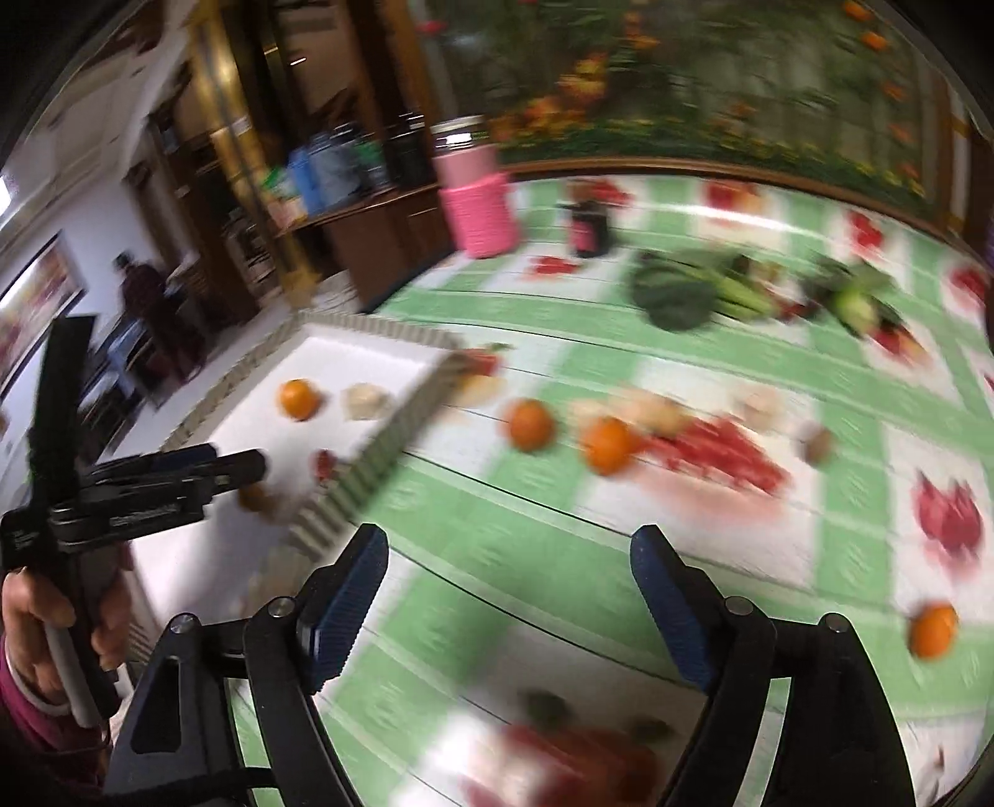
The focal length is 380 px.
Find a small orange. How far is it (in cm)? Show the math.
Location: (529, 421)
Endpoints: (530, 399), (530, 451)
Size in pixels = 451 - 399 = 52 px
Physical size ≈ 2.9 cm
Depth = focal length * physical size / size in pixels = 380 * 2.9 / 52 = 21.2 cm
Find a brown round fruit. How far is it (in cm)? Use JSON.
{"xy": [298, 399], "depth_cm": 27.2}
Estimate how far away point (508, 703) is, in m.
0.133
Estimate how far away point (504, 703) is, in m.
0.133
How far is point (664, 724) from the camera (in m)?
0.112
